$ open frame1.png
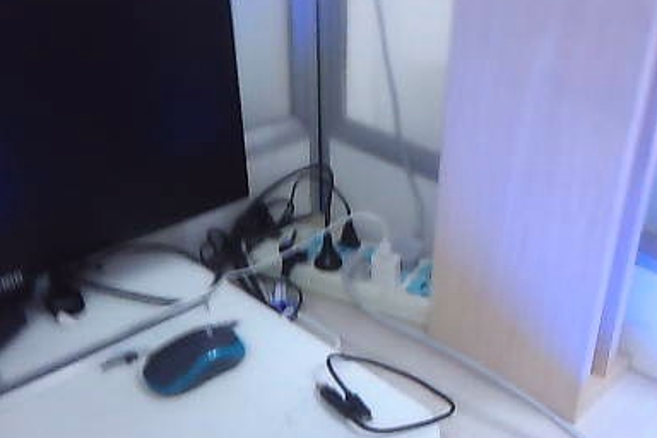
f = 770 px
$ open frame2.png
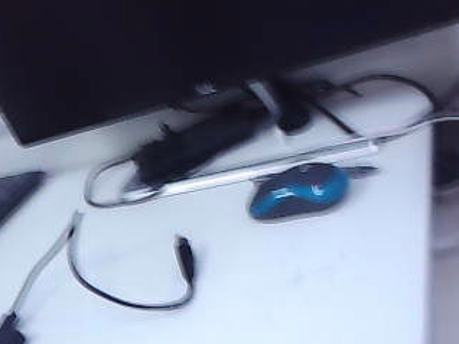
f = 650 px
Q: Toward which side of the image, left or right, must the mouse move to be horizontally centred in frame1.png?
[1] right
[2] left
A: 1
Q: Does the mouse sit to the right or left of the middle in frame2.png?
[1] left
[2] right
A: 2
